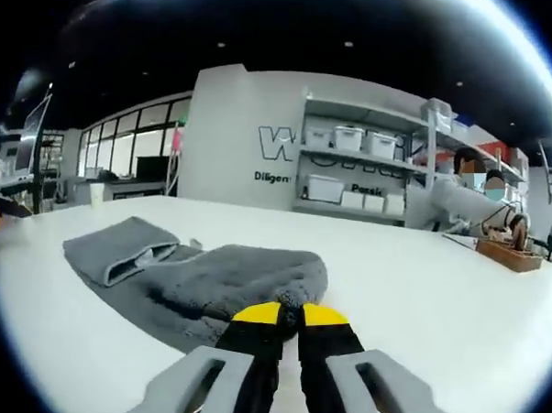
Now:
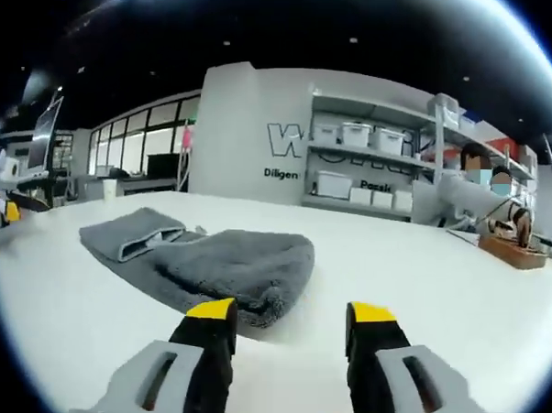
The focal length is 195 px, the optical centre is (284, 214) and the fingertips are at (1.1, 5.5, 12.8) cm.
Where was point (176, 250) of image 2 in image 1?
[170, 271]
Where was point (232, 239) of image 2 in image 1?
[233, 255]
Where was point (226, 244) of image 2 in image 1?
[228, 260]
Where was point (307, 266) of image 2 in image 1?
[320, 283]
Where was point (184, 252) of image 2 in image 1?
[180, 272]
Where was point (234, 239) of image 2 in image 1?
[235, 255]
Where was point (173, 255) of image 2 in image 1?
[168, 276]
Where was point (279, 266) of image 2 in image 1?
[290, 283]
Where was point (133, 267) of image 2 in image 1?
[122, 293]
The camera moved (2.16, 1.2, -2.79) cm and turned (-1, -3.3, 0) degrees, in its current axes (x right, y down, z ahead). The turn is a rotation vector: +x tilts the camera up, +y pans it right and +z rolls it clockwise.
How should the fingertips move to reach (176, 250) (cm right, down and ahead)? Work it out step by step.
Match in image 1: (170, 271)
Lens distortion: too large to triangulate
Depth by eye: about 20.1 cm
Right of the camera: about -12.7 cm
Down from the camera: about 4.3 cm
Offset = (right, down, depth) - fingertips = (-12.7, 4.3, 20.1) - (1.1, 5.5, 12.8) = (-13.8, -1.2, 7.3) cm
Would the fingertips close on that exact spot? no
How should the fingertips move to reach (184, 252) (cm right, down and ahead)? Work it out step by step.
Match in image 1: (180, 272)
Lens distortion: too large to triangulate
Depth by eye: about 20.3 cm
Right of the camera: about -11.7 cm
Down from the camera: about 4.4 cm
Offset = (right, down, depth) - fingertips = (-11.7, 4.4, 20.3) - (1.1, 5.5, 12.8) = (-12.8, -1.1, 7.5) cm
Would the fingertips close on that exact spot? no
